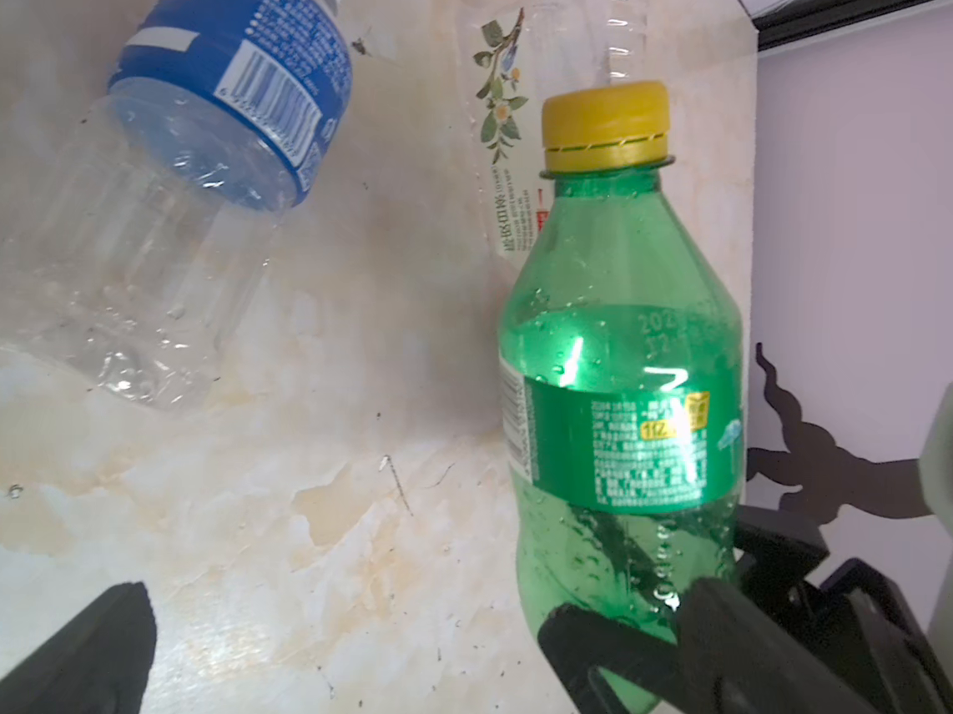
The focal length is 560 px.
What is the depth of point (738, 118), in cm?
61.5
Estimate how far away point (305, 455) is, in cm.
23.4
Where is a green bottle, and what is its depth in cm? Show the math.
Position in the image: (622, 323)
Edges: (621, 85), (621, 621)
Apparent span = 621 - 85 = 536 px
Real span ~ 12.8 cm
Distance from the camera = focal length * real span / apparent span = 560 * 12.8 / 536 = 13.4 cm
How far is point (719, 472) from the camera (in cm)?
13.9
